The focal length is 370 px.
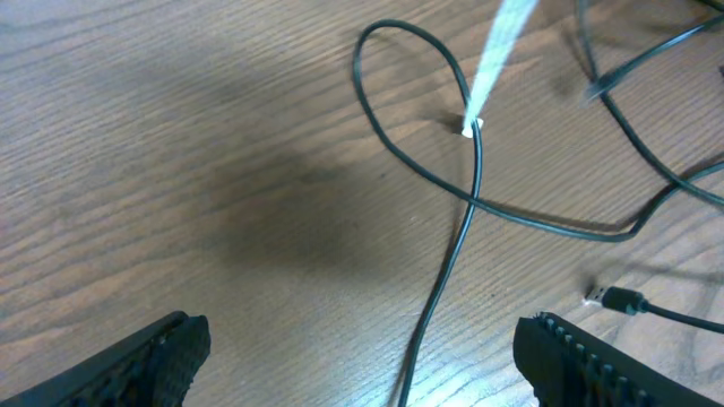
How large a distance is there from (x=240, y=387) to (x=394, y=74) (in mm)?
236

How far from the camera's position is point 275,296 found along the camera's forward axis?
0.230 meters

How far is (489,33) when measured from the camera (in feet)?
0.953

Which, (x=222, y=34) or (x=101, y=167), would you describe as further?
(x=222, y=34)

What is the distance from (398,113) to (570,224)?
142 mm

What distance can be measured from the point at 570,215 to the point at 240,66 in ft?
0.857

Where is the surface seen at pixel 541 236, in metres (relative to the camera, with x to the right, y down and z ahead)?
(0.118, 0.022, 0.246)

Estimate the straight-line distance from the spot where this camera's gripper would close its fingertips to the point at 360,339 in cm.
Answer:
13.9

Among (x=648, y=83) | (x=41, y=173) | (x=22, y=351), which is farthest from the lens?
(x=648, y=83)

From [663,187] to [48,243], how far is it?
41.9 centimetres

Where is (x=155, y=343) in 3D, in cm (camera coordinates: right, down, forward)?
(-4.7, 3.1, 8.2)

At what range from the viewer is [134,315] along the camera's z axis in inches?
8.84

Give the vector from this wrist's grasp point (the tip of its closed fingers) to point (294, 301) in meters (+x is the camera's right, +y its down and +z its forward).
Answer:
(-0.043, 0.027, 0.135)

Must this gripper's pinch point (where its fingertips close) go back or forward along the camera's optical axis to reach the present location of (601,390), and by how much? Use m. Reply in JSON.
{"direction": "back", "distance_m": 0.023}

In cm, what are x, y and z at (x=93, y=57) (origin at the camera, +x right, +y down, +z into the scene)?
(-20.5, -11.1, 27.4)

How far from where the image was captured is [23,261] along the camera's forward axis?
23.2 cm

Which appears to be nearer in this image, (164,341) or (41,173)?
(164,341)

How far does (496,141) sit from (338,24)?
0.152m

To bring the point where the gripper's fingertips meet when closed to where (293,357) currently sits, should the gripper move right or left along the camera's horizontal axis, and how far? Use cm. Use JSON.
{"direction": "left", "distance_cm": 4.2}

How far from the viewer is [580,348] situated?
0.259 ft

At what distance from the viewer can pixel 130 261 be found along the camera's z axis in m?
0.233

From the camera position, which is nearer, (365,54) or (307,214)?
(307,214)

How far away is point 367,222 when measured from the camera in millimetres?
245

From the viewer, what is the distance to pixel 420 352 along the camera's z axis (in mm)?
224

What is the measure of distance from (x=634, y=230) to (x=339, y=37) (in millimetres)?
253

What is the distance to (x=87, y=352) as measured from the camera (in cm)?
21.8

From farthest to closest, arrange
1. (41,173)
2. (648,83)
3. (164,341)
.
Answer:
1. (648,83)
2. (41,173)
3. (164,341)
